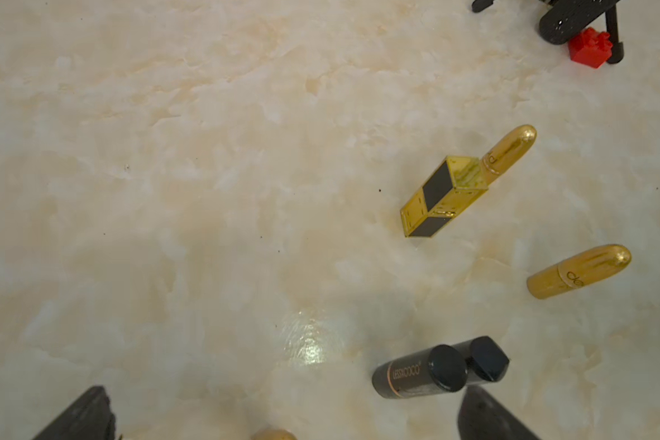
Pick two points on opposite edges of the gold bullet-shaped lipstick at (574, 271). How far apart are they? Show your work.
Actual size ≈ 7.1 cm
Edge pixels: (528, 288), (629, 252)
Size in the image = √((629 − 528)² + (288 − 252)²) = 107 px
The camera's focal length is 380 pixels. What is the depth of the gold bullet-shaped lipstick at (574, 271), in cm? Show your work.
Distance = focal length × actual size / size in the image = 380 × 7.1 / 107 = 25.2 cm
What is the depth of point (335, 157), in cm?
32.1
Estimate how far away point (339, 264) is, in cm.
27.8
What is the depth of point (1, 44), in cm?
32.2
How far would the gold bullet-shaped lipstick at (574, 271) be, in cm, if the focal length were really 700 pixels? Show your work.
Distance = focal length × actual size / size in the image = 700 × 7.1 / 107 = 46.4 cm
